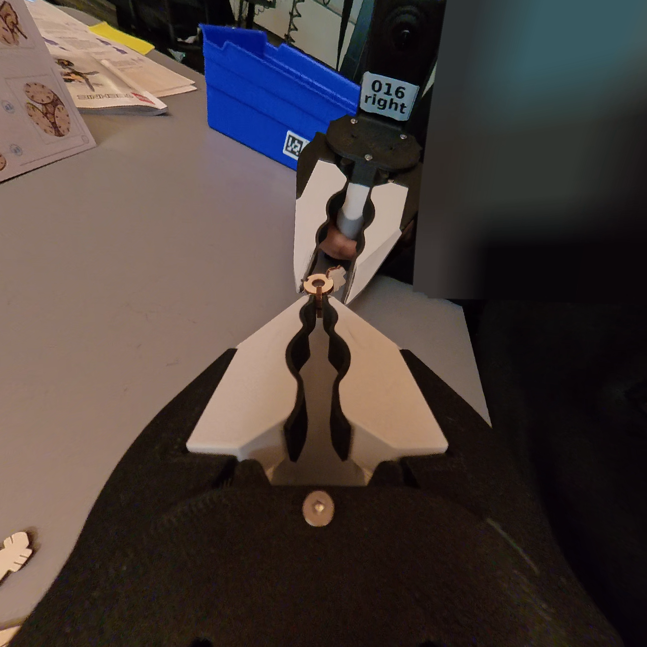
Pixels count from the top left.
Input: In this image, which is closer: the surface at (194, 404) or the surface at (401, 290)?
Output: The surface at (194, 404)
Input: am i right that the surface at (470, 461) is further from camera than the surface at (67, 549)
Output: Nope
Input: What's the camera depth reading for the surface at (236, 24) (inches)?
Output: 132.6 inches
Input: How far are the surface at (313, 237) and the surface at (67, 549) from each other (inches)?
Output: 7.3 inches
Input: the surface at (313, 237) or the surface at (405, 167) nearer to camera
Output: The surface at (313, 237)
